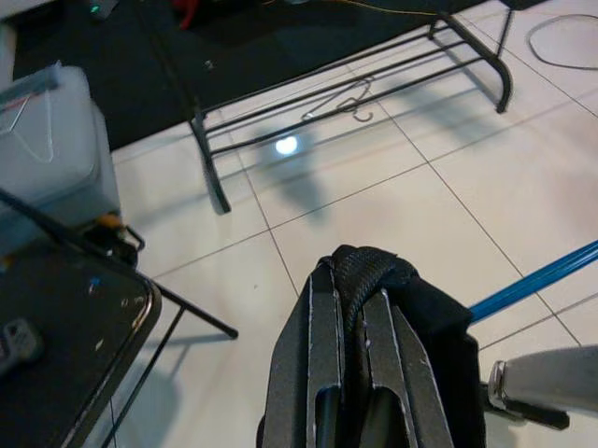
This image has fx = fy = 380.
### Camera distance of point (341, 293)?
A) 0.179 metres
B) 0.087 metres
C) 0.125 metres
B)

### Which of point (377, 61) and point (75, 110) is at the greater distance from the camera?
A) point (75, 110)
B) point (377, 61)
B)

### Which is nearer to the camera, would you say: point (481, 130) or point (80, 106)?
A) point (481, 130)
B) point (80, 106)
B)

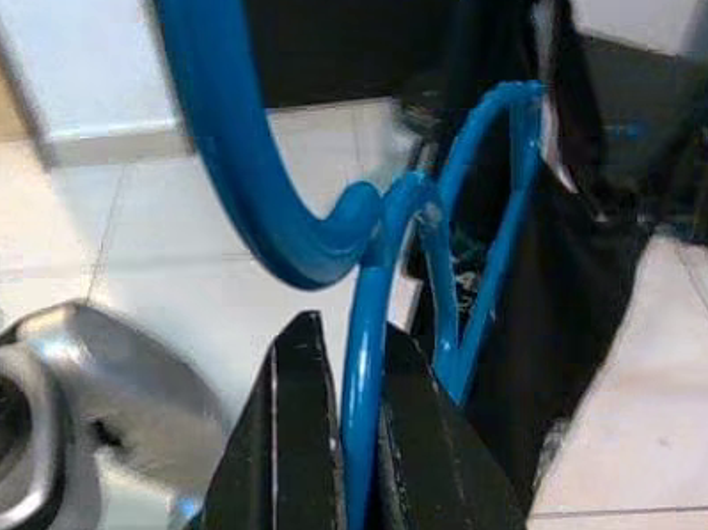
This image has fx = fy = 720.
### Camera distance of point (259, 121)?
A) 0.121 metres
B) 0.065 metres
B)

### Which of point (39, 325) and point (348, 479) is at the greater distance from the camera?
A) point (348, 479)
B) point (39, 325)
B)

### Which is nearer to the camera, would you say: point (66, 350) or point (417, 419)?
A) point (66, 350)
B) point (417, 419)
B)

